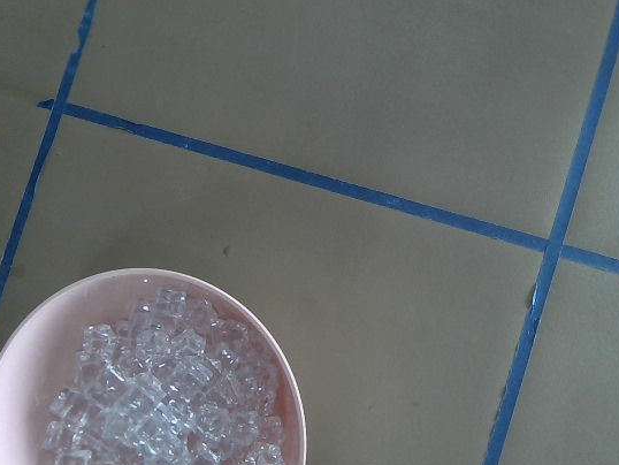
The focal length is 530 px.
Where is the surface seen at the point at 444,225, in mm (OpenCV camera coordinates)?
(101, -6, 400)

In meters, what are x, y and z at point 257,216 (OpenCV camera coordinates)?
(-0.041, -0.012, 0.414)

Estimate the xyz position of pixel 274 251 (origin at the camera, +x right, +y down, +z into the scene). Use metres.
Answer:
(-0.027, 0.015, 0.411)

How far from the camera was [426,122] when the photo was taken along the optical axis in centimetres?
40.6

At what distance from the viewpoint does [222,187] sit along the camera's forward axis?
1.370 ft

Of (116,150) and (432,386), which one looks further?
(116,150)

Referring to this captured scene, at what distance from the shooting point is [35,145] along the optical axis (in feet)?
1.426

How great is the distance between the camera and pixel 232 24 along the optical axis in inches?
16.77

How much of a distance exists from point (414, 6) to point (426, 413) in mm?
309

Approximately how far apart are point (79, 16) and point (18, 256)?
0.667 ft

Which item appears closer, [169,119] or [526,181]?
[526,181]

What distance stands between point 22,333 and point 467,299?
11.91 inches

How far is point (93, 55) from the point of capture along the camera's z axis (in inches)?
17.14

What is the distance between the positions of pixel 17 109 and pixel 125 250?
0.496 ft

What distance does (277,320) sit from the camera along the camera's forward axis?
40.7 cm

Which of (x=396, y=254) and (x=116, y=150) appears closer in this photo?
(x=396, y=254)

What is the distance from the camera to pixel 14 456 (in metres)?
0.343

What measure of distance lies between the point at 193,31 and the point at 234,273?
7.76 inches

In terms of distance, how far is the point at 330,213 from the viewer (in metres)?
0.408

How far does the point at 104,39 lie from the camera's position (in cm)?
43.5

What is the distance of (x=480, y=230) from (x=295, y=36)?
20.8cm
